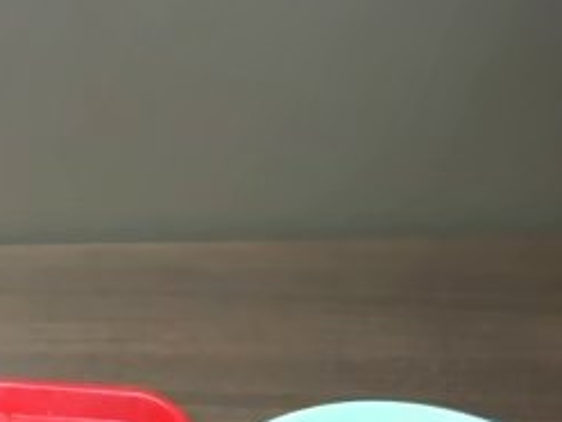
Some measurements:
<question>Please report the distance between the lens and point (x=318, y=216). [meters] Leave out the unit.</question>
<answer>0.650</answer>
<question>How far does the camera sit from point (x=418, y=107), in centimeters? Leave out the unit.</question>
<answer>62.0</answer>
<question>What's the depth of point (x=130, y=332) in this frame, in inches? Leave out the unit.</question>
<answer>19.6</answer>
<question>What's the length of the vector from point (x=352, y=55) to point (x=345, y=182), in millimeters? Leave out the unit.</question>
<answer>105</answer>
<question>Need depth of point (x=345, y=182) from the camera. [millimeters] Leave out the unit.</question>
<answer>640</answer>
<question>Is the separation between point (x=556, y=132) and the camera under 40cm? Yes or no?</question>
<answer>no</answer>
